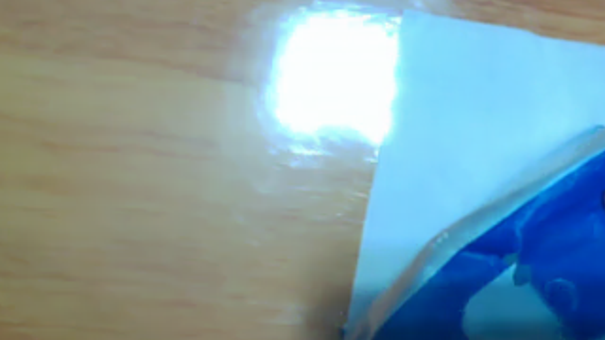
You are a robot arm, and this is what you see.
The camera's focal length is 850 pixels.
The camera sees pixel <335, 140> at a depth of 0.246 m.
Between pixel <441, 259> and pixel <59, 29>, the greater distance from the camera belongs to pixel <59, 29>.
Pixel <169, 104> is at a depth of 0.250 m.
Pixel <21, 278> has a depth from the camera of 0.252 m.
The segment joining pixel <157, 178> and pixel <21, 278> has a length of 0.048 m.
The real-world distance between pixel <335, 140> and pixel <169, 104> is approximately 0.048 m.
